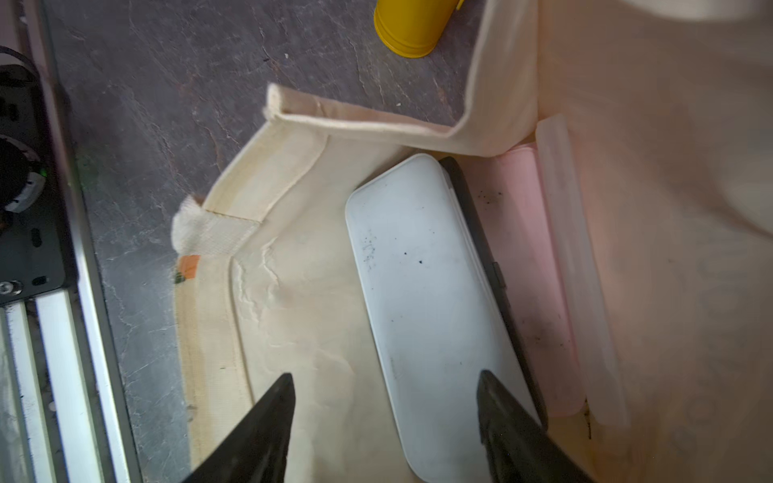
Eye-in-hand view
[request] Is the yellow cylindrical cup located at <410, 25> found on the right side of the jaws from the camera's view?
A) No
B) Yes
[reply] B) Yes
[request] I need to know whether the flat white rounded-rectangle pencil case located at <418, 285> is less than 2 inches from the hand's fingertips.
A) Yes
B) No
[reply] B) No
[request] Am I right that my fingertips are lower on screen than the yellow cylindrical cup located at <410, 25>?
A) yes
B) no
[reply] A) yes
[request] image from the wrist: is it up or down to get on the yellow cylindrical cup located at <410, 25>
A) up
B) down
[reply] A) up
